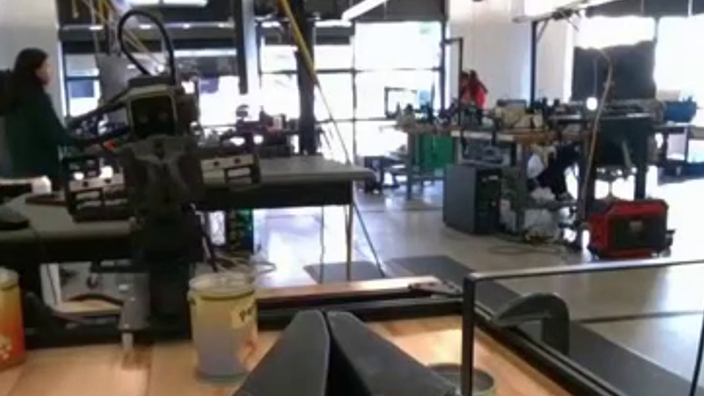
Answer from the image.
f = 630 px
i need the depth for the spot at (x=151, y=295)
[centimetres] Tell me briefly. In this image, the depth of the spot at (x=151, y=295) is roughly 74 cm.
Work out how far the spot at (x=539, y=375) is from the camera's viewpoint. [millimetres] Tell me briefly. From the viewpoint of this photo, the spot at (x=539, y=375) is 649 mm away.
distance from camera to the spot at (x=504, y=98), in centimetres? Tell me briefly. The distance from the camera to the spot at (x=504, y=98) is 561 cm.
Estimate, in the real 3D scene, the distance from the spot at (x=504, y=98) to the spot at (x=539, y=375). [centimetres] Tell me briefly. The spot at (x=504, y=98) and the spot at (x=539, y=375) sit about 518 cm from each other.
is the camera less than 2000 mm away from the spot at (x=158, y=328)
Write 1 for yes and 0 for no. 1
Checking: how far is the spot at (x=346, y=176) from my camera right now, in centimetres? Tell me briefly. The spot at (x=346, y=176) lies at roughly 123 cm from the camera.
